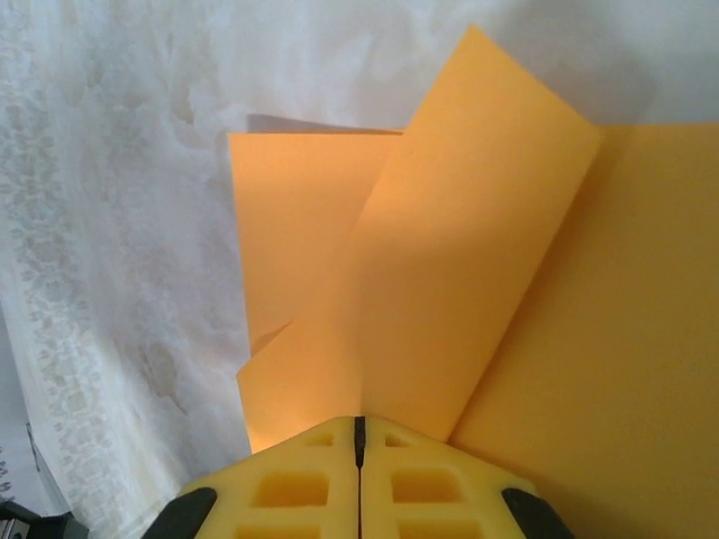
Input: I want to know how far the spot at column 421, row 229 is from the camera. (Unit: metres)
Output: Roughly 0.07 m.
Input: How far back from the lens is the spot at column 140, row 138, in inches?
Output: Roughly 6 in.
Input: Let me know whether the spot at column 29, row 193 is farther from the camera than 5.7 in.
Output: Yep.
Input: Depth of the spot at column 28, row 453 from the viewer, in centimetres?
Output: Roughly 64 cm.
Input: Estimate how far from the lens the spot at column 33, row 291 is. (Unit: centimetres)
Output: Roughly 36 cm.
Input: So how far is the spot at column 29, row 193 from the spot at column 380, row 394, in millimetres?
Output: Roughly 320 mm.
